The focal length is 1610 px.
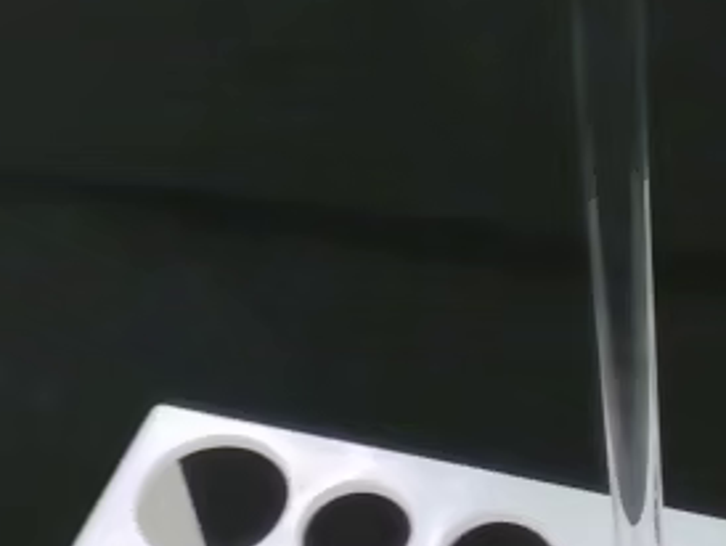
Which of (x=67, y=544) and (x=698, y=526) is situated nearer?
(x=698, y=526)

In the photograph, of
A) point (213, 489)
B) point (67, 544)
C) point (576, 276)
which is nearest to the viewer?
point (213, 489)

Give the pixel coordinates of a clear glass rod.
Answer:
(605, 117)

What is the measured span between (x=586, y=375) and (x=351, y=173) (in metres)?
0.118

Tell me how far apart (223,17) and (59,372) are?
18.5 centimetres

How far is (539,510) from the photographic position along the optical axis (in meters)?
0.314

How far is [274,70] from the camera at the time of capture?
58.4 centimetres

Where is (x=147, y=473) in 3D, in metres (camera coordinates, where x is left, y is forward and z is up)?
(0.044, 0.334, -0.041)

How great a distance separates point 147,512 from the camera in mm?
330

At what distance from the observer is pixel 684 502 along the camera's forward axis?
424 millimetres

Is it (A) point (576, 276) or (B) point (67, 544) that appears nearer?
(B) point (67, 544)

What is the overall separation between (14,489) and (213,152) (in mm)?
148

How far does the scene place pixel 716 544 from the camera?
0.305 metres

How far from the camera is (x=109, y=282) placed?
510mm

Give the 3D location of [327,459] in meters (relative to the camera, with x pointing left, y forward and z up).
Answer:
(0.007, 0.330, -0.038)

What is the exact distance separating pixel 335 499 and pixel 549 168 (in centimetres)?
22.3

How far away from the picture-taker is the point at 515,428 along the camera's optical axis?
0.448m

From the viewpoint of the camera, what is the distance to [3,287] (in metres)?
0.513
